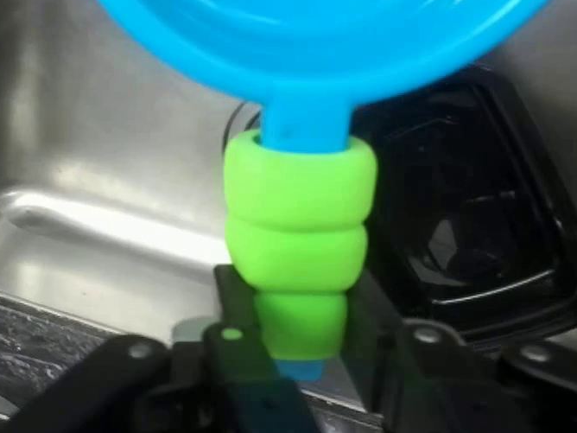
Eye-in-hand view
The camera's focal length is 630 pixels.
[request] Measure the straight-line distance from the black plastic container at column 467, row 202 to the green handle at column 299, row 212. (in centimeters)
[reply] I get 39.9 centimeters.
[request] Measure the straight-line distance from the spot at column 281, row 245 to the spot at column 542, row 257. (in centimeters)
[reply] I get 41.0 centimeters.
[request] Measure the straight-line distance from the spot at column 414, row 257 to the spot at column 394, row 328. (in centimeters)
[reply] I get 41.6 centimeters.
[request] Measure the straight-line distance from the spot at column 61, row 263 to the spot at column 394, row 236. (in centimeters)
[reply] I get 29.1 centimeters.
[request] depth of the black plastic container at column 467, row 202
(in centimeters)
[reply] Its depth is about 52.5 centimeters.
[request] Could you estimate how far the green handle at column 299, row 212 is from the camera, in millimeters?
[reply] Around 150 millimeters.
